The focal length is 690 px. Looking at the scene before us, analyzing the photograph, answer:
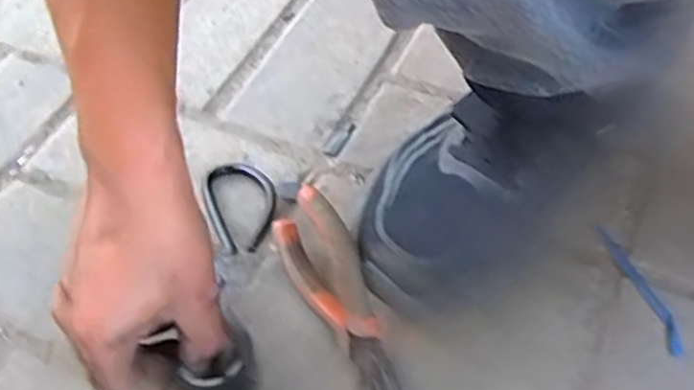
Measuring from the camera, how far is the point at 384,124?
510mm

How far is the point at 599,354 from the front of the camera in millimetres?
401

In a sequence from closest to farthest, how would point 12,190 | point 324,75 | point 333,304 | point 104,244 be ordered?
point 104,244
point 333,304
point 12,190
point 324,75

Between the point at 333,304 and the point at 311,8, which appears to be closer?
the point at 333,304

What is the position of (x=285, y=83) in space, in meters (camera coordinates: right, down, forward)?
(-0.049, -0.087, 0.536)

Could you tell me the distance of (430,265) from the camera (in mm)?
379

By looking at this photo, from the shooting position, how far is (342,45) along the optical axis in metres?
0.566

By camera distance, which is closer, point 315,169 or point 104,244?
point 104,244

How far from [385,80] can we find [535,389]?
0.259 metres

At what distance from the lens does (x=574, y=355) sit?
401 millimetres

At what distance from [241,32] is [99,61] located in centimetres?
28.8

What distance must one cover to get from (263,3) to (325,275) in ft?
0.926

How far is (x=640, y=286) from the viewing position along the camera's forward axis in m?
0.426

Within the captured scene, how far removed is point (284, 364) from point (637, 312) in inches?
8.20

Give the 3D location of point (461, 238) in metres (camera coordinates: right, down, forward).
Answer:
(0.063, 0.024, 0.385)

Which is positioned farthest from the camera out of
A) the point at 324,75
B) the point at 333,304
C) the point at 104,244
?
the point at 324,75

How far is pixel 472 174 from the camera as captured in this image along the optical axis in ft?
1.321

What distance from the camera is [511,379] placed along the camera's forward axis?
391 millimetres

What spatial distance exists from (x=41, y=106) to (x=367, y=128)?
256mm

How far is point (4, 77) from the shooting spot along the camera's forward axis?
0.552 m

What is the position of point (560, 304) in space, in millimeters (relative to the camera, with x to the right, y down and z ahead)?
(126, 65, 419)

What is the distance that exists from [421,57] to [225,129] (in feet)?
0.546

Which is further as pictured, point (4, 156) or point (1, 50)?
point (1, 50)
